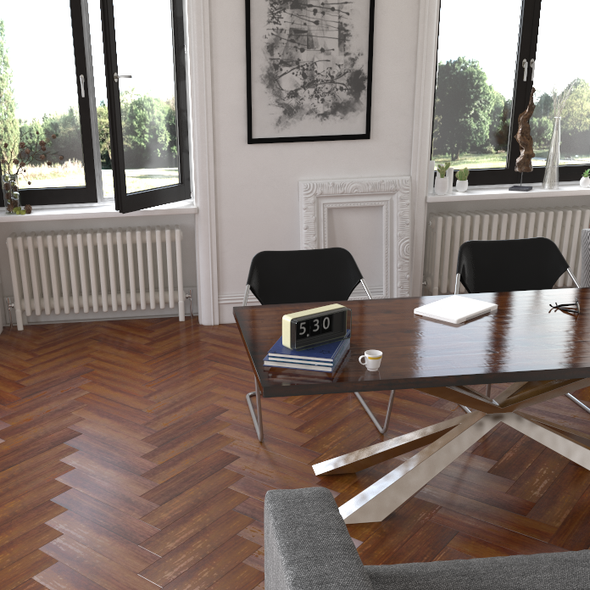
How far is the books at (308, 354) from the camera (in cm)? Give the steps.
Edges: (270, 348), (348, 347)
Actual size ~ 30.3 cm
Apparent size = sqrt((348 - 270)**2 + (348 - 347)**2) = 78 px
Focal length ~ 750 px
Distance from the camera = focal length * actual size / apparent size = 750 * 30.3 / 78 = 291.3 cm
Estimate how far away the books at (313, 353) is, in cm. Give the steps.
Edges: (268, 351), (343, 352)
Actual size ~ 29.3 cm
Apparent size = sqrt((343 - 268)**2 + (352 - 351)**2) = 75 px
Distance from the camera = focal length * actual size / apparent size = 750 * 29.3 / 75 = 293.0 cm
